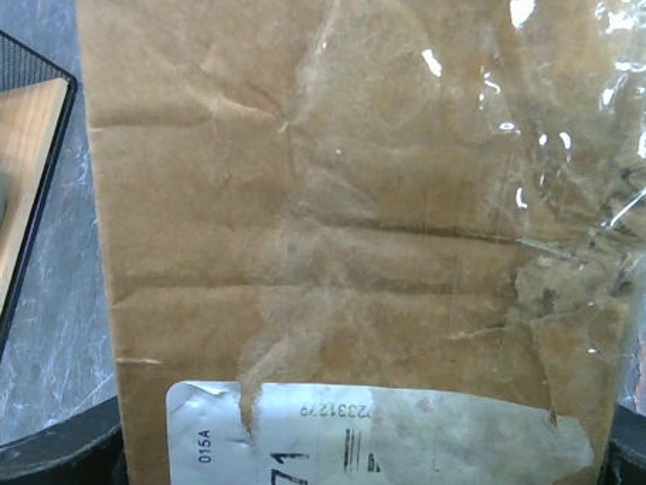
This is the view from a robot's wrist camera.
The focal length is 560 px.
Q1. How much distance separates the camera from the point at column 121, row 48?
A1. 2.7 inches

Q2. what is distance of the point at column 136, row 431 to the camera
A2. 3.1 inches

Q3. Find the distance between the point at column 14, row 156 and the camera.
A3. 18.9 inches

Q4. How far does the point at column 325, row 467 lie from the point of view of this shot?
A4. 3.0 inches

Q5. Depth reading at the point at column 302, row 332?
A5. 2.9 inches

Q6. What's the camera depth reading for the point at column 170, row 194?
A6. 2.7 inches

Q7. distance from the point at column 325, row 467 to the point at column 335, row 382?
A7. 0.5 inches

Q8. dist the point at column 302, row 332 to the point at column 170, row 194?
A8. 0.9 inches

